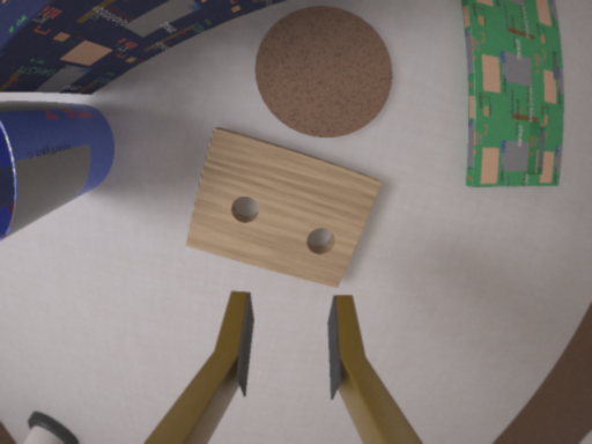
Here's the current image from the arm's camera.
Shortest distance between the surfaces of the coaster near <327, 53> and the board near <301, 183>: 1 cm
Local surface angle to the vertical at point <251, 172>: 90°
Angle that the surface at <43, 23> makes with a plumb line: 0°
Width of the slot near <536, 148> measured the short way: 2 cm
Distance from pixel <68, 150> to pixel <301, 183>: 14 cm
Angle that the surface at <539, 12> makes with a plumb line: 90°
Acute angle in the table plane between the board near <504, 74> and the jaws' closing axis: 85°
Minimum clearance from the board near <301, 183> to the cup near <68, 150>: 7 cm
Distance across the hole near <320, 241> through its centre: 2 cm
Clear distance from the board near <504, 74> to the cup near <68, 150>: 25 cm
